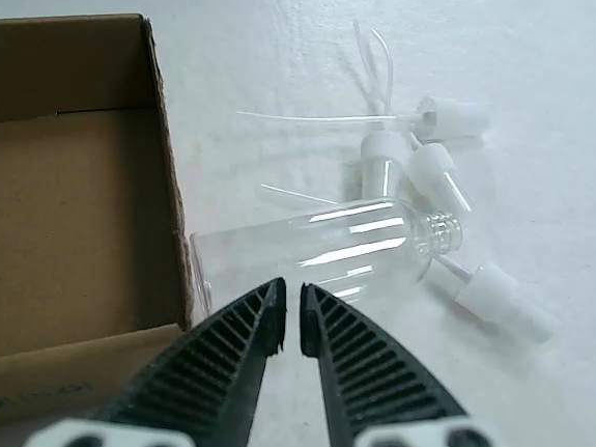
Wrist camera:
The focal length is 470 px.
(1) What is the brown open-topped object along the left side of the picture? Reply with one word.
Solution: Box
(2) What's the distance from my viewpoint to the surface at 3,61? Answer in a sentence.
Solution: The camera sees the surface at 3,61 at a depth of 20.6 cm.
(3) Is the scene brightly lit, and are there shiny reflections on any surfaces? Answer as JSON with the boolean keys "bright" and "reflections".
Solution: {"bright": true, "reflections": true}
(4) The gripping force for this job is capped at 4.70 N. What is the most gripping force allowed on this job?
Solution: The gripping force is capped at 4.70 N.
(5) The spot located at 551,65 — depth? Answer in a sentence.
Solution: From where the picture was taken, the spot located at 551,65 is about 32.8 cm away.
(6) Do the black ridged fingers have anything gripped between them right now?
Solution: No, the gap between the fingers looks empty.
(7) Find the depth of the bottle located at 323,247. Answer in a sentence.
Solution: As far as I can tell, the bottle located at 323,247 is 22.0 cm from the camera.
